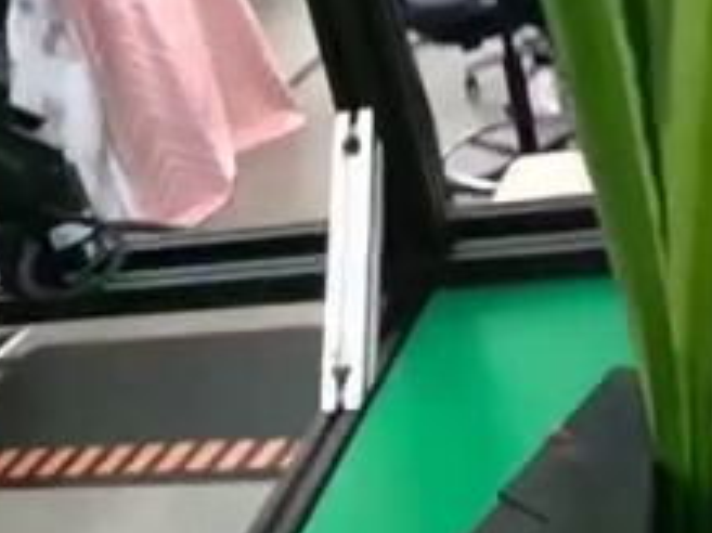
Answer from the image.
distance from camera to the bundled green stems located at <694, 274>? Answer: About 0.082 meters.
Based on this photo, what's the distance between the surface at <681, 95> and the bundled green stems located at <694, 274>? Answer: 0.014 meters or so.
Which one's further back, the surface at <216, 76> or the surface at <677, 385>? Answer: The surface at <216, 76> is further.
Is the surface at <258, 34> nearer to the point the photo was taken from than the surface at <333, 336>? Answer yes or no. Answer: no
